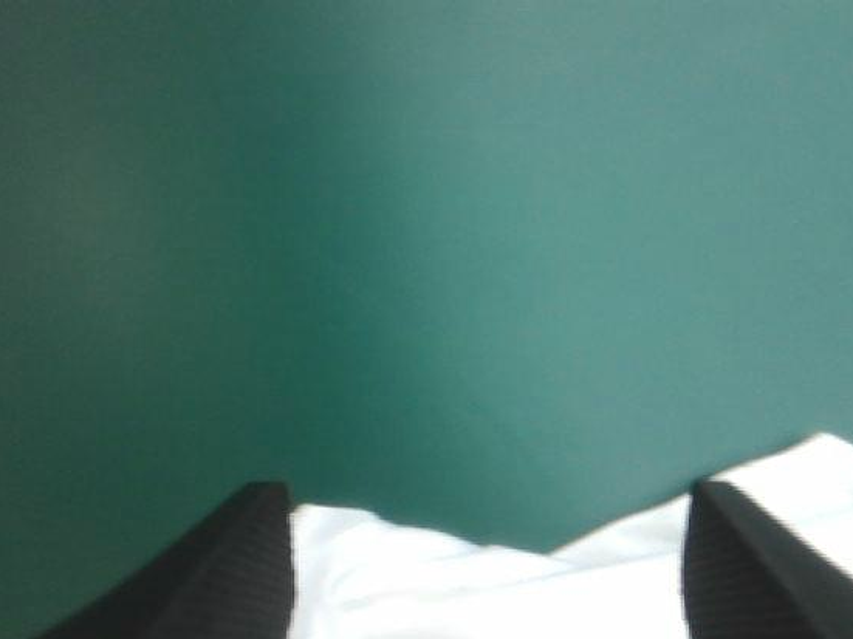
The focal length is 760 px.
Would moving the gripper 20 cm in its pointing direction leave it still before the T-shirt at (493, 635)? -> No.
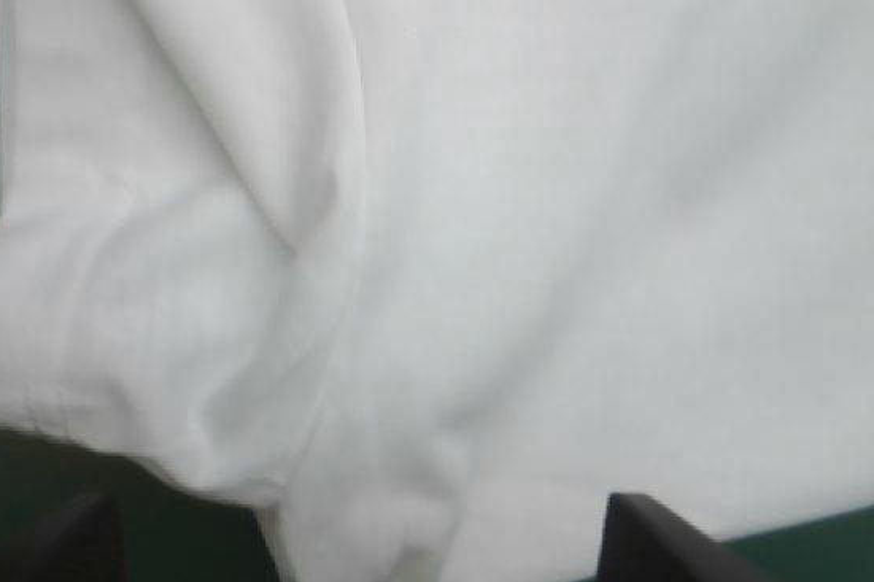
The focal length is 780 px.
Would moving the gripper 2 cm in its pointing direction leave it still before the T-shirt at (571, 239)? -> Yes.
